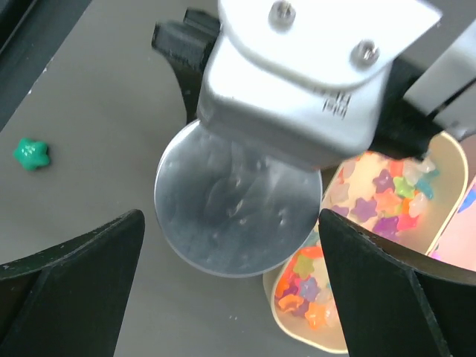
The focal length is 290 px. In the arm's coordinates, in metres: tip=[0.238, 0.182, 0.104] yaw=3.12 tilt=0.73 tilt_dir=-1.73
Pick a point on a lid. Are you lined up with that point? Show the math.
Lid: pixel (216, 242)
Where the gripper would land if it went straight down: (230, 220)
Gap right in the image: about -0.008 m
Gap up in the image: about -0.009 m
Image right, in the arm's axes = (cos(yaw), sin(yaw)) = (cos(3.12), sin(3.12)) = (-1.000, 0.022)
Image up, in the arm's axes = (-sin(yaw), cos(yaw)) = (-0.022, -1.000)
Move = gap right * image right + gap up * image up = -0.008 * (-1.000, 0.022) + (-0.009) * (-0.022, -1.000) = (0.008, 0.009) m
New position = tip + move = (0.238, 0.182) + (0.008, 0.009) = (0.246, 0.191) m
Distance to move = sqrt(0.008^2 + 0.009^2) = 0.012 m
Lined up (within 0.02 m)? 0.012 < 0.02, so yes
